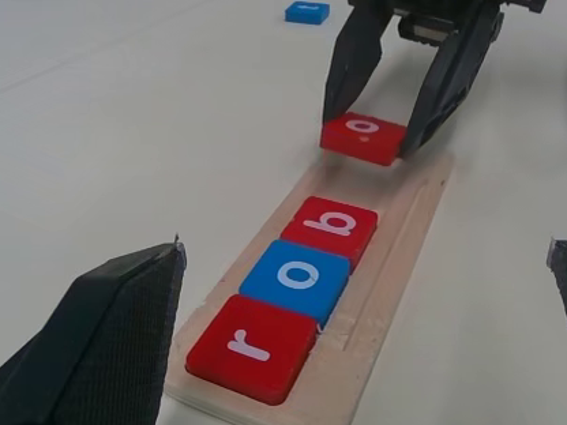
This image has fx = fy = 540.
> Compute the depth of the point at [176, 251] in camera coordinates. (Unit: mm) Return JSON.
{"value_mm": 103}
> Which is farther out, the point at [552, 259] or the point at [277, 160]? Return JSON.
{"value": "point at [277, 160]"}
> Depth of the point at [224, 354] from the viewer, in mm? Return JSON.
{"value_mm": 162}
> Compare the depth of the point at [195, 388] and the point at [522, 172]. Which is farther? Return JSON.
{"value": "point at [522, 172]"}
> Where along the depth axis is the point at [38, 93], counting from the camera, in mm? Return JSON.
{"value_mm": 333}
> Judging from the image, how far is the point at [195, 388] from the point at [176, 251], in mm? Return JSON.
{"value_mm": 71}
